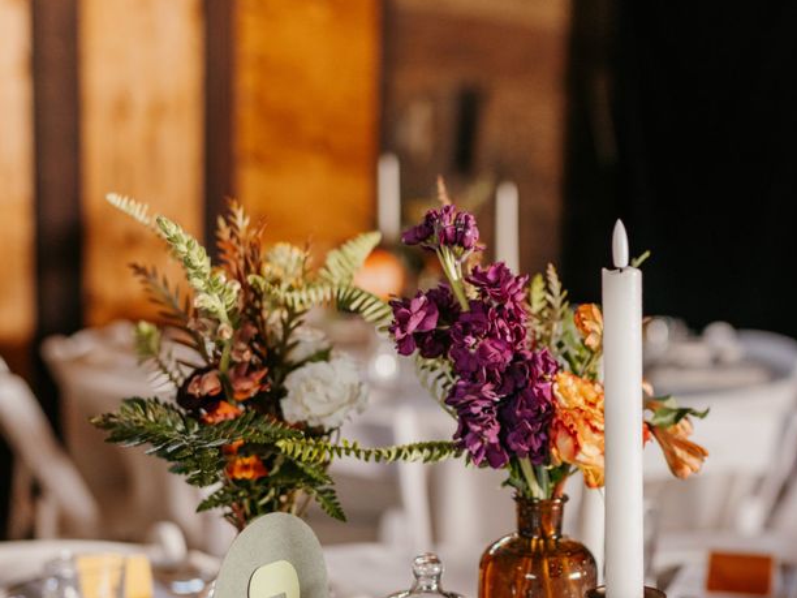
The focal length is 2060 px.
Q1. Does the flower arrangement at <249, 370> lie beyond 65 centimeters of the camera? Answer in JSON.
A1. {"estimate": true}

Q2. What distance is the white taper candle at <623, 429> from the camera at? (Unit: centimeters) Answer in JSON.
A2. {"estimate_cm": 112.0}

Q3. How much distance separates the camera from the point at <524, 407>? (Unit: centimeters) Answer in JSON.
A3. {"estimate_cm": 120.7}

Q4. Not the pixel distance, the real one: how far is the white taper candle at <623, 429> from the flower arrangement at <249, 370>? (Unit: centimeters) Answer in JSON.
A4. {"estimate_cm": 29.4}

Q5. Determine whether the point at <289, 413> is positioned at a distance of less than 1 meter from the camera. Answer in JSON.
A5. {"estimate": false}

